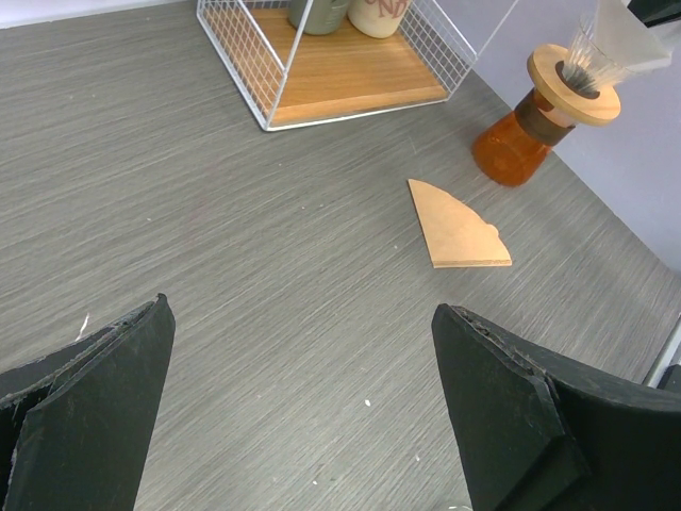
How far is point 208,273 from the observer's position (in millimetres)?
403

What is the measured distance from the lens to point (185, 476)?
0.321 meters

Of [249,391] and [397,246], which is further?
[397,246]

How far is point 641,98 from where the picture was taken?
658mm

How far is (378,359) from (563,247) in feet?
1.089

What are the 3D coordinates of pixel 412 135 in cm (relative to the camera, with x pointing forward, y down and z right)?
(60.6, -15.6, 9.3)

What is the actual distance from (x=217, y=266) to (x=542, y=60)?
42.8cm

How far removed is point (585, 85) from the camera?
0.525 m

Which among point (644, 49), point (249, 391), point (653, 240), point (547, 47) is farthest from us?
point (653, 240)

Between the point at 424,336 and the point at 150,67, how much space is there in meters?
0.411

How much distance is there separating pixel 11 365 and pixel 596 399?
36.8cm

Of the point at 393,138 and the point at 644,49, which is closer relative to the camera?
the point at 644,49

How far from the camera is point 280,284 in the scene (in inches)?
16.74

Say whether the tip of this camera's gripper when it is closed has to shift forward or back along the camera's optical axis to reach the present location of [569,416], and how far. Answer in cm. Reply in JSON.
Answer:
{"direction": "back", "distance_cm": 7.4}

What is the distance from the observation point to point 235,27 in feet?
1.842

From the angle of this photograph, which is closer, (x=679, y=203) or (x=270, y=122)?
(x=270, y=122)

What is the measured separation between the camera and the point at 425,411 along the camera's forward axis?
1.376ft

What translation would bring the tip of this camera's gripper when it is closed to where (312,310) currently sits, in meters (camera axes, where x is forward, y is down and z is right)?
(0.277, 0.032, -0.015)

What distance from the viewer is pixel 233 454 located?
34.0 centimetres

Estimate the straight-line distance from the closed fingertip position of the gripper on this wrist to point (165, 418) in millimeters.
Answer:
242

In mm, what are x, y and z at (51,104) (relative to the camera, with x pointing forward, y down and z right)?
(425, -145, -279)

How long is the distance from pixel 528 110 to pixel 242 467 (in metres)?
0.497

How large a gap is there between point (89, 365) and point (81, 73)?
47.4cm

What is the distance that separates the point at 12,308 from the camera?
12.92 inches

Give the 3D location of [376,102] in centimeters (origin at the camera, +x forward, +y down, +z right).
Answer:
(59.2, -19.5, 4.5)

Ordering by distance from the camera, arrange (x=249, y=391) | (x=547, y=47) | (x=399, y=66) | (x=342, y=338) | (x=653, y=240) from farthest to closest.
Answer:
1. (x=653, y=240)
2. (x=399, y=66)
3. (x=547, y=47)
4. (x=342, y=338)
5. (x=249, y=391)

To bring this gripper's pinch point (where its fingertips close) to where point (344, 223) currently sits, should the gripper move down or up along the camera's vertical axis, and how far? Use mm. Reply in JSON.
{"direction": "up", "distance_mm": 53}
